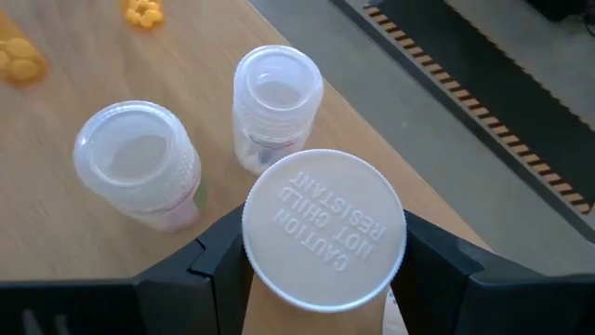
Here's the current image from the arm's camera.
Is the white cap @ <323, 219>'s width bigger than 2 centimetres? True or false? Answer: true
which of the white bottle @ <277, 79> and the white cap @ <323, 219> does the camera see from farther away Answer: The white bottle is the more distant one.
